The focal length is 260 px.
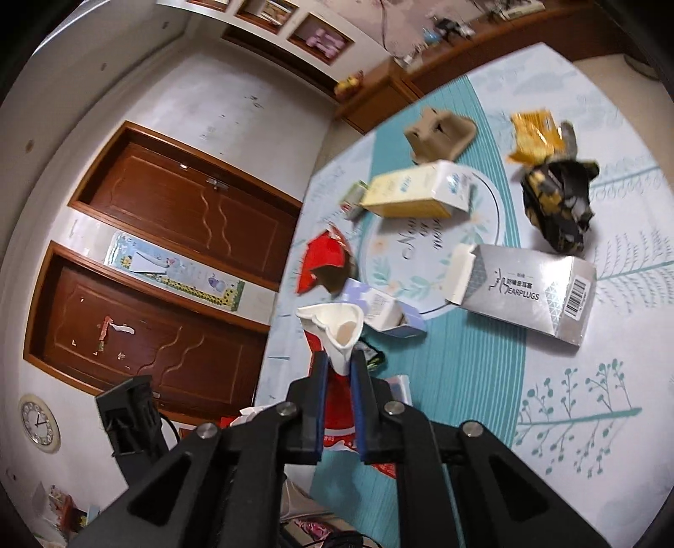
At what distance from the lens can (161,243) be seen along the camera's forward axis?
156.4 centimetres

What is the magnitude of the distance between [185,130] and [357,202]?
2.336 m

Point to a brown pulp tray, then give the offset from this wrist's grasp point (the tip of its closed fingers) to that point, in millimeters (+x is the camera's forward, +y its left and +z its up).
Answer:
(438, 135), offset (127, -122, 224)

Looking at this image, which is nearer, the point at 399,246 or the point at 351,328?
the point at 351,328

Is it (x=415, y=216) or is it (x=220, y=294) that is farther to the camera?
(x=220, y=294)

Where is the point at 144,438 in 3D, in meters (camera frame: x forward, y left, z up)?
(0.096, 0.109, -0.083)

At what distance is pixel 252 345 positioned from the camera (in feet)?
6.757

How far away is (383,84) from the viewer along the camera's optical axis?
3.603ft

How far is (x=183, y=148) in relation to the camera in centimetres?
166.8

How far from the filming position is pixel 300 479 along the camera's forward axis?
290 mm

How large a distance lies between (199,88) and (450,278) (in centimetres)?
297.7

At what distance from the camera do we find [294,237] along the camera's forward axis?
1.906 ft

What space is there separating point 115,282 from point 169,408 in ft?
3.450

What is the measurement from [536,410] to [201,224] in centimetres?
231.7

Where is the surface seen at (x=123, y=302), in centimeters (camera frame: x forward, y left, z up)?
(142.7, 159.4, -9.5)

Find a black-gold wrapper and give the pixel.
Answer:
(560, 207)

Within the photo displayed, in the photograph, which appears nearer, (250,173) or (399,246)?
(399,246)

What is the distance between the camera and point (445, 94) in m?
0.313

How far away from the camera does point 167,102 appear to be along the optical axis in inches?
61.11
